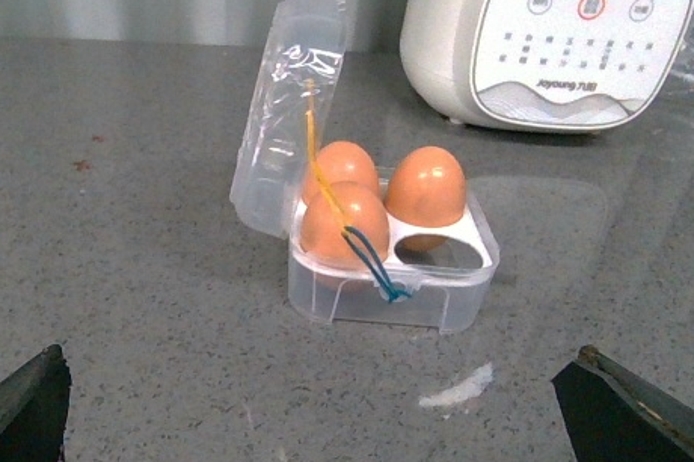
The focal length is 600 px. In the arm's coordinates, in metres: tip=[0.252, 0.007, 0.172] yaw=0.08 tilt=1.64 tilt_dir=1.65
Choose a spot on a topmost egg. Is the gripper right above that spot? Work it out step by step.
Topmost egg: pixel (427, 186)
Going straight down, the gripper lands: below the image
Gap right in the image ≈ 0.077 m
Gap up in the image ≈ 0.197 m
Image right, in the arm's axes = (cos(yaw), sin(yaw)) = (cos(0.08), sin(0.08)) = (0.997, 0.080)
Image up, in the arm's axes = (-sin(yaw), cos(yaw)) = (-0.080, 0.997)
Move = gap right × image right + gap up × image up = 0.077 × (0.997, 0.080) + 0.197 × (-0.080, 0.997) = (0.061, 0.203) m
Goal = tip + move = (0.252, 0.007) + (0.061, 0.203) = (0.313, 0.210) m
Distance to move = √(0.061² + 0.203²) = 0.212 m
Lined up (within 0.02 m)? 0.212 ≥ 0.02, so no
